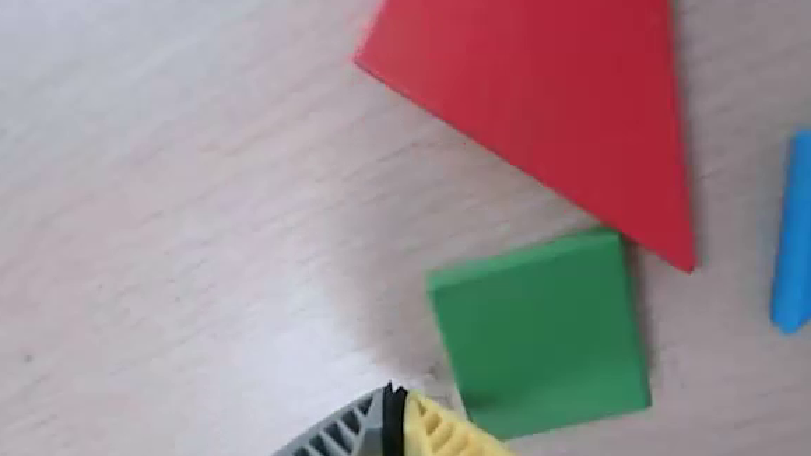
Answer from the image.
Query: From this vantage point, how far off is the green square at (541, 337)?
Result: 12.4 centimeters.
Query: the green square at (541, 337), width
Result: Approximately 3.7 centimeters.
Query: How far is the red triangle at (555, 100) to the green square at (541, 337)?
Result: I get 4.4 centimeters.
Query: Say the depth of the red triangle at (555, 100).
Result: The red triangle at (555, 100) sits about 10.5 centimeters away.
